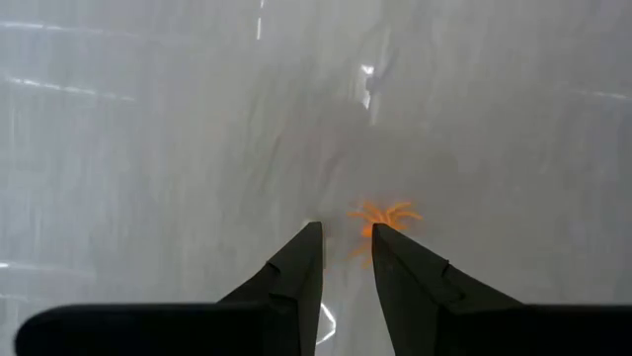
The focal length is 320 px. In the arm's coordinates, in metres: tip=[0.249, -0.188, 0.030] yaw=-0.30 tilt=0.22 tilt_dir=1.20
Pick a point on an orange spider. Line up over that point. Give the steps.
Orange spider: pixel (393, 214)
Going straight down, the gripper lands at: (340, 214)
Error right in the picture ≈ 0.023 m
Error up in the picture ≈ 0.000 m
Picture right, in the arm's axes = (cos(yaw), sin(yaw)) = (cos(-0.30), sin(-0.30)) = (0.955, -0.296)
Picture up, in the arm's axes = (-sin(yaw), cos(yaw)) = (0.296, 0.955)
Move = error right * picture right + error up * picture up = 0.023 * (0.955, -0.296) + 0.000 * (0.296, 0.955) = (0.022, -0.007) m
Target = tip + move = (0.249, -0.188) + (0.022, -0.007) = (0.271, -0.195) m
Distance to move = sqrt(0.022^2 + (-0.007)^2) = 0.023 m
Lined up already (within 0.02 m)? 0.023 >= 0.02, so no
